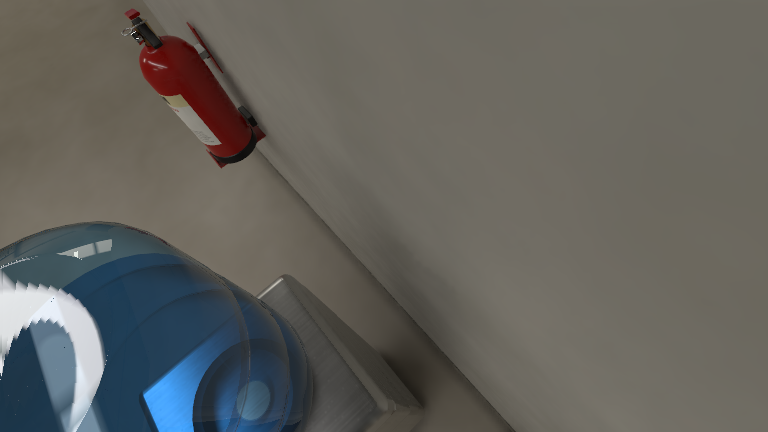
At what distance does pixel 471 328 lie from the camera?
0.715 m

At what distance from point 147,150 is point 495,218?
8.397ft

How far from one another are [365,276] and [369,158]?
127.5 cm

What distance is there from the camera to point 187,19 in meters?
0.955

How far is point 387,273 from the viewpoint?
1185 millimetres

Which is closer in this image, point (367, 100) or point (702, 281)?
point (702, 281)

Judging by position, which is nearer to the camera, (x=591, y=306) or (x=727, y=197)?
(x=727, y=197)

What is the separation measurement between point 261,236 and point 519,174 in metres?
1.808

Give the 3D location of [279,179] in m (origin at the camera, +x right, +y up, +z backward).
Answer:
(-0.566, 0.198, -2.061)

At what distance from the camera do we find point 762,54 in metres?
0.110

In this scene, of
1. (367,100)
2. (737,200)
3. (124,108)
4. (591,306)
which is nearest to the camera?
(737,200)

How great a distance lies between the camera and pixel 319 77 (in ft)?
1.445

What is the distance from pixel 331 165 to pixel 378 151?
30.3cm

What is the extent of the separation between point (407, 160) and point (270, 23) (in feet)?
0.787

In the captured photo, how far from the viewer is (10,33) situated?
3253 millimetres

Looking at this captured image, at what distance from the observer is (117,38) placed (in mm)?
2957

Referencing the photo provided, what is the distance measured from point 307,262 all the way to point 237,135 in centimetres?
80.1

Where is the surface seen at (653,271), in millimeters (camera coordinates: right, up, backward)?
(148, -31, -209)

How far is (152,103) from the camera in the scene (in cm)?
252.6

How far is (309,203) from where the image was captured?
5.818ft

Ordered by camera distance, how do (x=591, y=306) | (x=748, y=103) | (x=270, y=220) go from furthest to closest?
(x=270, y=220) → (x=591, y=306) → (x=748, y=103)

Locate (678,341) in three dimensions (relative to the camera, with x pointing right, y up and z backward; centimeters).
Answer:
(18.1, -7.7, -23.4)
